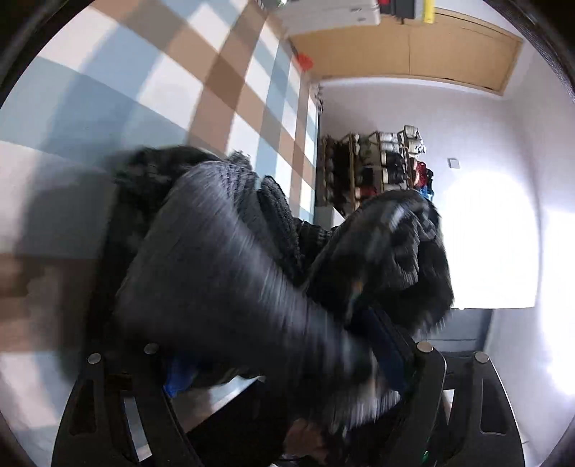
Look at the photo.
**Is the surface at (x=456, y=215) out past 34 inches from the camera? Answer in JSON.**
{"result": true}

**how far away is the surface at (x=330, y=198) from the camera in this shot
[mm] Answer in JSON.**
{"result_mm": 1441}

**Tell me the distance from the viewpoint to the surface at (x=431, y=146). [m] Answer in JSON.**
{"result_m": 1.319}

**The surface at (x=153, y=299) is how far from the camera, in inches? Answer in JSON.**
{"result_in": 3.0}

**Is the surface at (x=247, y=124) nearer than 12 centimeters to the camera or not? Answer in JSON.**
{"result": false}

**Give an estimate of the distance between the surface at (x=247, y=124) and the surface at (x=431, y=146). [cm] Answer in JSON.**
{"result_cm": 168.6}

